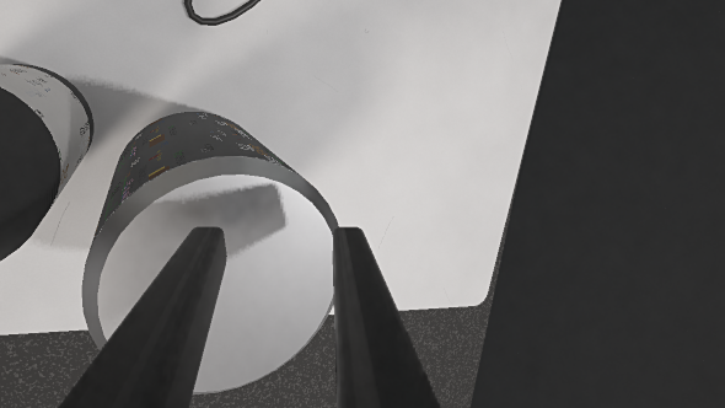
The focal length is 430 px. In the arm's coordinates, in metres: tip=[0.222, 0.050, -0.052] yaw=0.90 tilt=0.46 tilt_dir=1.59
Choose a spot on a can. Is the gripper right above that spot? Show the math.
Can: at (256, 226)
Going straight down, the gripper lands at: (261, 218)
Offset right in the image: about -0.002 m
Offset up in the image: about -0.001 m
Image right, in the arm's axes = (cos(yaw), sin(yaw)) = (cos(0.90), sin(0.90)) = (0.622, 0.783)
Image up, in the arm's axes = (-sin(yaw), cos(yaw)) = (-0.783, 0.622)
Move = offset right * image right + offset up * image up = -0.002 * (0.622, 0.783) + (-0.001) * (-0.783, 0.622) = (0.000, -0.002) m
New position = tip + move = (0.222, 0.050) + (0.000, -0.002) = (0.222, 0.048) m
Distance to move = sqrt(0.000^2 + (-0.002)^2) = 0.002 m
Lined up (within 0.02 m)? 0.002 < 0.02, so yes
